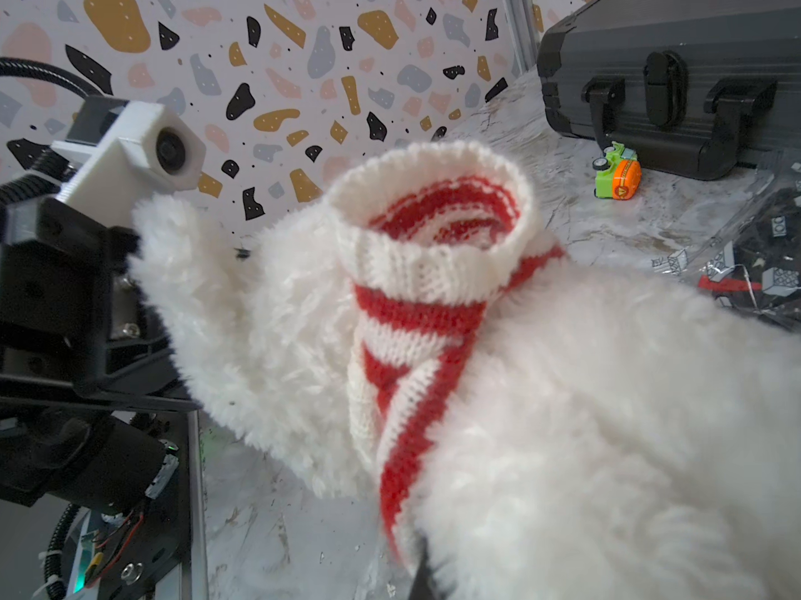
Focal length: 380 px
### Keeping the red-and-white striped knit garment near (422, 300) where it is, which way must the small green-and-orange toy car be moved to reach it, right or left?
1. right
2. left
2

### Suppose the red-and-white striped knit garment near (422, 300) doesn't move. Would the small green-and-orange toy car have to travel farther from the camera or closer to the camera to reach it?
1. farther
2. closer
2

### To bring the small green-and-orange toy car over to the red-and-white striped knit garment near (422, 300), does the robot need to move it down or up in the image?
1. down
2. up
1

